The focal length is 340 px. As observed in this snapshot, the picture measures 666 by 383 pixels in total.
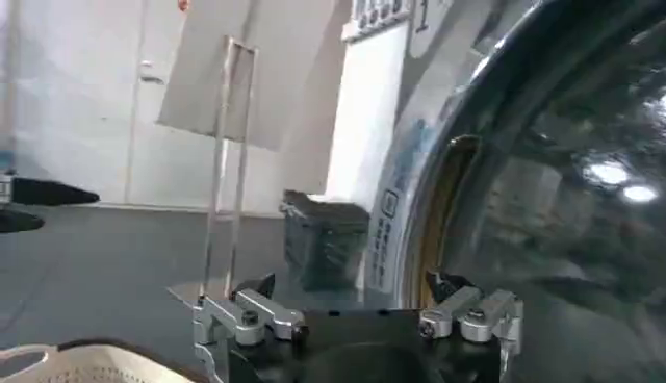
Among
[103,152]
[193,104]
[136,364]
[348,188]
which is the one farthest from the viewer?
[103,152]

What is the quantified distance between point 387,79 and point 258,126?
623 millimetres

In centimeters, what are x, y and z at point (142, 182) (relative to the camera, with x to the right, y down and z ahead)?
(-156.3, -11.3, 272.4)

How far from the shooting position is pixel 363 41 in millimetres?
1678

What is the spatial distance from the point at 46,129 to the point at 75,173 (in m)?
0.347

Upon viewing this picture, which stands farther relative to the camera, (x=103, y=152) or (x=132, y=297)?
(x=103, y=152)

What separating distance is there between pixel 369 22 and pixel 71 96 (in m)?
2.246

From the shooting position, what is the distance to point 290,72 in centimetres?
140.9

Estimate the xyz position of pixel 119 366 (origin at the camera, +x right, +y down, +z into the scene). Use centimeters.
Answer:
(-39.6, 31.1, 61.3)

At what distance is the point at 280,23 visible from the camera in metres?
1.308

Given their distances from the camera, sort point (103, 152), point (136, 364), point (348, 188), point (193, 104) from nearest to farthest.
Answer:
point (136, 364) < point (193, 104) < point (348, 188) < point (103, 152)

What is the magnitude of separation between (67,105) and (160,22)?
36.51 inches

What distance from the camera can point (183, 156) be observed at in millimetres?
2829

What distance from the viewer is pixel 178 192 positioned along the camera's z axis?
112.46 inches

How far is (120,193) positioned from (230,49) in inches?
79.68

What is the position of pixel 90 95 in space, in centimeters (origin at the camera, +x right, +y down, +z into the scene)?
(-182.0, -75.1, 248.6)

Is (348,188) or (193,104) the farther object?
(348,188)

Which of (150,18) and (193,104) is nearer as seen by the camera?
(193,104)

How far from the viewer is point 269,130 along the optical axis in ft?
4.727

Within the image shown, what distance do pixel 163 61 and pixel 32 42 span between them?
0.801 m

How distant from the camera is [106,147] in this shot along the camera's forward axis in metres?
2.576

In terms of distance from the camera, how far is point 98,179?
2579mm

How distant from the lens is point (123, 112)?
102.11 inches
